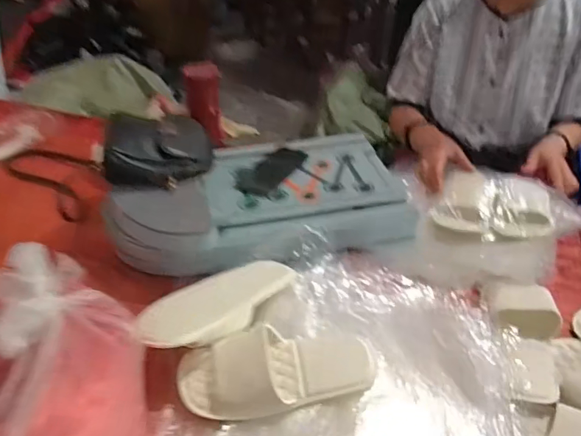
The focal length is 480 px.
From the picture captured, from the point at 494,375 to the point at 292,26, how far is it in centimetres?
251.0

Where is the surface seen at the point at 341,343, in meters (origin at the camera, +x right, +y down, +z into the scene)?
(0.068, 0.166, 0.631)

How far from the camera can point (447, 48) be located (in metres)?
1.069

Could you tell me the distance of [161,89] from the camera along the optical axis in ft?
5.183

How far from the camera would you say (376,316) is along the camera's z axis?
2.137 ft

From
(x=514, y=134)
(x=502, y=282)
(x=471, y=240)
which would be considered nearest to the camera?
(x=502, y=282)

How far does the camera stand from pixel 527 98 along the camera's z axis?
1048 millimetres

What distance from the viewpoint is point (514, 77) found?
3.420ft

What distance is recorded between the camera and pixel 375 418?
1.846ft

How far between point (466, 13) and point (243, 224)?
2.265ft

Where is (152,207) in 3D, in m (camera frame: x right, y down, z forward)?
(-0.214, -0.016, 0.740)

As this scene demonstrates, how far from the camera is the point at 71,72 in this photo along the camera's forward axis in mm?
1538

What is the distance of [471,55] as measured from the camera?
3.468 ft

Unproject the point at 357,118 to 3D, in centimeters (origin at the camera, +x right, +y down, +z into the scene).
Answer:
(23.8, -35.2, 168.9)

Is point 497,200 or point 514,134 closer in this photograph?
point 497,200

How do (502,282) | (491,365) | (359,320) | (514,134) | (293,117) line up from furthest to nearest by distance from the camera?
(293,117) → (514,134) → (502,282) → (359,320) → (491,365)

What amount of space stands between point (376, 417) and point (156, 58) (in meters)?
2.207

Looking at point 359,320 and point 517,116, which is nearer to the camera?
point 359,320

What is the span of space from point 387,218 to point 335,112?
97.8 cm

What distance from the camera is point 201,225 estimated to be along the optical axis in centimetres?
73.5

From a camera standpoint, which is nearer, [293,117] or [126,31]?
[293,117]

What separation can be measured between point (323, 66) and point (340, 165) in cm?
156.8

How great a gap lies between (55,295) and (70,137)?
1.995ft
